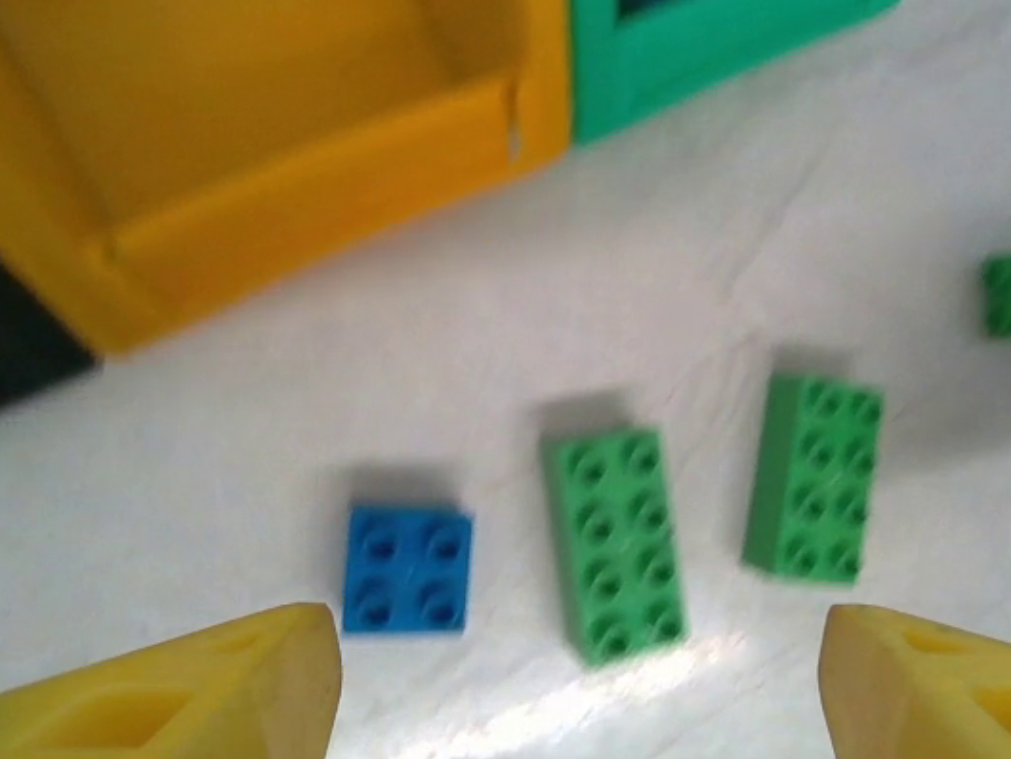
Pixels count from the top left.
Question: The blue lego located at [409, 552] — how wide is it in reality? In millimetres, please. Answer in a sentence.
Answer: Side to side, the width of the blue lego located at [409, 552] is about 31 millimetres.

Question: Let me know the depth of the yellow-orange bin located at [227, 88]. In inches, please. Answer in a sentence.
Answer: Along the camera's viewing axis, the yellow-orange bin located at [227, 88] is 7.6 inches out.

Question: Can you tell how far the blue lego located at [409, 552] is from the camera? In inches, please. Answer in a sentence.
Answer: The distance from the camera to the blue lego located at [409, 552] is 7.6 inches.

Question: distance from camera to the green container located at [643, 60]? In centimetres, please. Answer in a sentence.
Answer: The camera sees the green container located at [643, 60] at a depth of 18.8 centimetres.

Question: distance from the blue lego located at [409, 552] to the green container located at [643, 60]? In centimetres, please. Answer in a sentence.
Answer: From the blue lego located at [409, 552] to the green container located at [643, 60] it is 13.9 centimetres.

